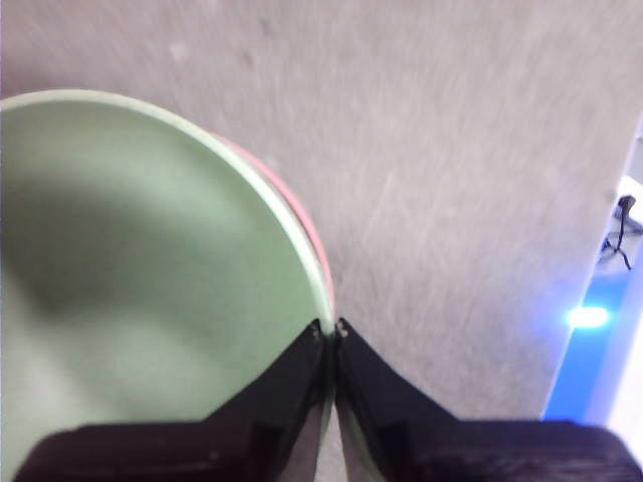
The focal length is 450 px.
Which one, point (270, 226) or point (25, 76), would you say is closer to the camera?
point (270, 226)

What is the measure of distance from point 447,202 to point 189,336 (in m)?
0.185

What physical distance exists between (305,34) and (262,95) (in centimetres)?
5.1

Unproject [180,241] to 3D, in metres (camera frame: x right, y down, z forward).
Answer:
(-0.056, 0.000, 0.172)

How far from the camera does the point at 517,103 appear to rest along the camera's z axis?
30.8 cm

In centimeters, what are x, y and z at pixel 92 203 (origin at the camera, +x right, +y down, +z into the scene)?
(-8.6, -1.4, 16.8)

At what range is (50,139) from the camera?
5.92 inches

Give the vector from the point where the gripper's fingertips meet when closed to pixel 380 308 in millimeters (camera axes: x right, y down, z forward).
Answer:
(32, 15, 151)

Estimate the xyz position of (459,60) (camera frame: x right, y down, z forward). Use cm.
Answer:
(8.8, -12.2, 30.8)

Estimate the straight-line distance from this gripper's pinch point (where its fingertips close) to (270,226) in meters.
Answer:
0.044

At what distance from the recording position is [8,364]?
0.576ft

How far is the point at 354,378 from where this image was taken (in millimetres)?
95

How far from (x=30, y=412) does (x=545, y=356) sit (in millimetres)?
276

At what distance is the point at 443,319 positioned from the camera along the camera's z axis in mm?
287

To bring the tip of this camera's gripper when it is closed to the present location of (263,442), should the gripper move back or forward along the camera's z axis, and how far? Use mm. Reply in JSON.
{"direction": "back", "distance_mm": 70}

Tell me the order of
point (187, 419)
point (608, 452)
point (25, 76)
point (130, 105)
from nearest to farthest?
point (608, 452), point (130, 105), point (187, 419), point (25, 76)

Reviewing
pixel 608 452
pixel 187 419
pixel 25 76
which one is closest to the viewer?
pixel 608 452

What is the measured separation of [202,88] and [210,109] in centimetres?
1.5

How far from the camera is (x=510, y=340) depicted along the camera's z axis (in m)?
0.289

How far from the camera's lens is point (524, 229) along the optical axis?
298 millimetres

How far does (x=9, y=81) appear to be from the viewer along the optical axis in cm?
27.7

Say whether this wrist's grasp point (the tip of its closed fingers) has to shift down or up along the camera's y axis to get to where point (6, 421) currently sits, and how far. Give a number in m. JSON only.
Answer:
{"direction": "down", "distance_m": 0.041}

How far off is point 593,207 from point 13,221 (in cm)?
32.1

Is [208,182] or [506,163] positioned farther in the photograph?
[506,163]

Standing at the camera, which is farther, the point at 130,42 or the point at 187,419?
the point at 130,42

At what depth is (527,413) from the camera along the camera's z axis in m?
0.284

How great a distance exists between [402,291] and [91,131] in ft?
0.643
